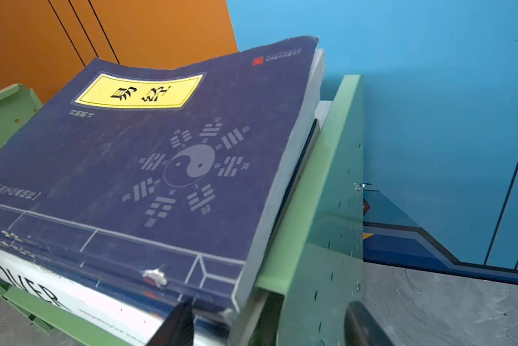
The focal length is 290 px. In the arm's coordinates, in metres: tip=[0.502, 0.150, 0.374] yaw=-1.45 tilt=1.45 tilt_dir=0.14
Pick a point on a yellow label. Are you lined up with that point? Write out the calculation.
Yellow label: pixel (140, 91)
Going straight down, the gripper lands at: (272, 340)
Gap right in the picture ~ -0.078 m
Gap up in the picture ~ 0.133 m
Picture right, in the arm's axes = (cos(yaw), sin(yaw)) = (cos(-1.45), sin(-1.45)) = (0.121, -0.993)
Picture up, in the arm's axes = (-sin(yaw), cos(yaw)) = (0.993, 0.121)
Move = gap right * picture right + gap up * picture up = -0.078 * (0.121, -0.993) + 0.133 * (0.993, 0.121) = (0.123, 0.094) m
Goal = tip + move = (0.502, 0.150) + (0.123, 0.094) = (0.625, 0.244) m
Distance to move = sqrt(0.123**2 + 0.094**2) = 0.155 m
Lined up (within 0.02 m)? 0.155 >= 0.02, so no
